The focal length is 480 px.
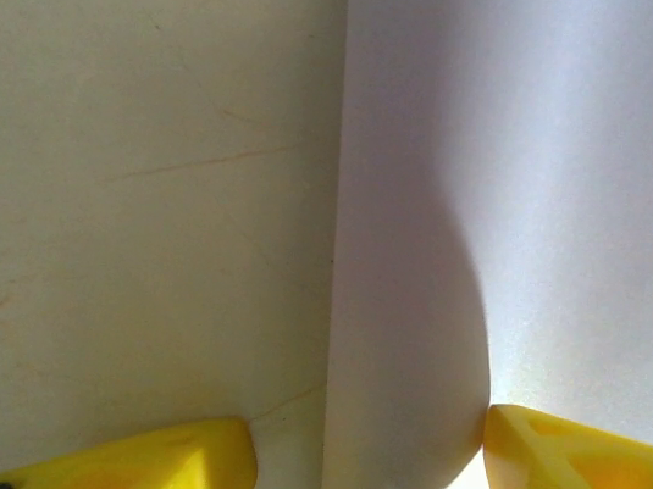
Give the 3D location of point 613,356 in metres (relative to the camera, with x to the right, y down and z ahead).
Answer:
(0.064, 0.025, 0.102)

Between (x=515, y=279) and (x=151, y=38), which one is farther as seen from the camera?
(x=515, y=279)

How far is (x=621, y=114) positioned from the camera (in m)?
0.085

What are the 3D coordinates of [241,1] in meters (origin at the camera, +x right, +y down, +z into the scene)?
(-0.012, -0.034, 0.069)

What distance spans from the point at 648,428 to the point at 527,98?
0.088 meters

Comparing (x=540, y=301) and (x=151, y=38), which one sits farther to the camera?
(x=540, y=301)

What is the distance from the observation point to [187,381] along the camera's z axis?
0.084 m

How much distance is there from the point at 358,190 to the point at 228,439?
0.158ft

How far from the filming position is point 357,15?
2.84 inches

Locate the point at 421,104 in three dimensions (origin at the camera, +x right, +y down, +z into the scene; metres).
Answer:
(0.015, -0.023, 0.077)

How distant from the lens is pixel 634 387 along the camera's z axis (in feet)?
0.349

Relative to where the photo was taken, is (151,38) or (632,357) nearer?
(151,38)

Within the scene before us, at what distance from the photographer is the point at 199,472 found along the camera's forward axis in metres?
0.075

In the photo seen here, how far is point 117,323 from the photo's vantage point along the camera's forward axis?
0.079 metres

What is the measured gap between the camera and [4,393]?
7.8cm

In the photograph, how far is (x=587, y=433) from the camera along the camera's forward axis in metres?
0.073

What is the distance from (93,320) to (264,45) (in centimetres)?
5.0

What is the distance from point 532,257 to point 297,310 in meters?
0.046

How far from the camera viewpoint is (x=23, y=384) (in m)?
0.079
